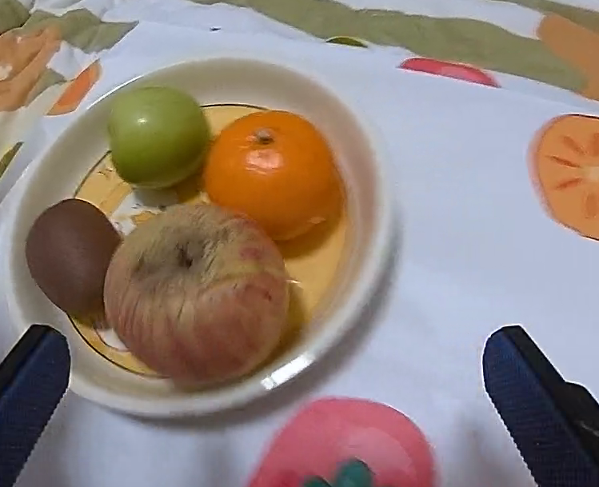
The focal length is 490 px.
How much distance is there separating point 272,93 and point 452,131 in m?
0.10

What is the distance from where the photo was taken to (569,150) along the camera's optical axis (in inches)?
9.50

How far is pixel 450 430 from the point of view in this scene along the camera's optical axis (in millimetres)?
190

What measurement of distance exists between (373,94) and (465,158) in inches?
2.72

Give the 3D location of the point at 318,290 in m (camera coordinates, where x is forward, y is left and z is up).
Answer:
(0.221, -0.009, -0.021)

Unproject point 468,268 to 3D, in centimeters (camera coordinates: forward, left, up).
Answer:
(22.2, -7.9, -1.3)

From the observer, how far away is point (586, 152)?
0.785 feet

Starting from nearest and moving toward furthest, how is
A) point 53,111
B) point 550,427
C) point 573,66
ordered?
point 550,427
point 53,111
point 573,66

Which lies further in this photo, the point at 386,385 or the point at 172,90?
the point at 172,90

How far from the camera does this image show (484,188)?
0.24 m

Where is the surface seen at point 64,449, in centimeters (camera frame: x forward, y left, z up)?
(20.5, 11.1, -10.3)

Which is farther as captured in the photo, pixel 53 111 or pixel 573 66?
pixel 573 66

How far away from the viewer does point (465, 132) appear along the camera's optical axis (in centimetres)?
25.7

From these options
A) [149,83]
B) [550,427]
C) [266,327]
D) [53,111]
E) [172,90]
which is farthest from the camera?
[53,111]

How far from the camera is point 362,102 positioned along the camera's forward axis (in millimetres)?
277

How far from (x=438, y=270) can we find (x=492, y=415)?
7.2 cm

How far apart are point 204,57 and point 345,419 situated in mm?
206

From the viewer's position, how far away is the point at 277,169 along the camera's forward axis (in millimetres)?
200

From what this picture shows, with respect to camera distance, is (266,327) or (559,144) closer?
(266,327)

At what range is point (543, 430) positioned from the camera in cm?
8.3

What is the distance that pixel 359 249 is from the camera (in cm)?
21.0

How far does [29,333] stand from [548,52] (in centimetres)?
58.1

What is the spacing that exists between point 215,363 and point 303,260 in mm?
80
